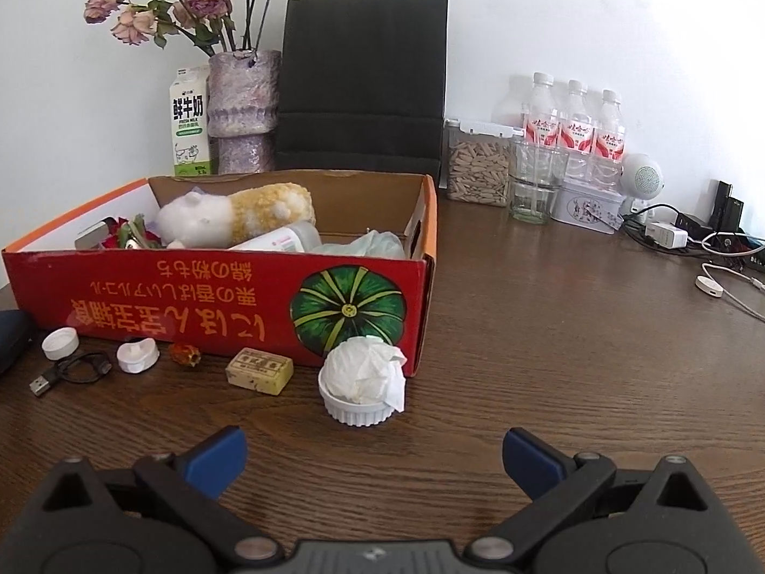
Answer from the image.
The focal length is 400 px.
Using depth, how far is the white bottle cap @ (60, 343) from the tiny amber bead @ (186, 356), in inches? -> 4.6 inches
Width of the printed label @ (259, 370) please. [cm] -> 2.3 centimetres
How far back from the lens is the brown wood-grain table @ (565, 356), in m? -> 0.251 metres
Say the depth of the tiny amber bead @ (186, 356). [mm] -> 215 millimetres
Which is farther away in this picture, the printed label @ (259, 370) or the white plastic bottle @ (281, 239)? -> The white plastic bottle
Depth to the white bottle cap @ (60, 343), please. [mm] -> 223 millimetres
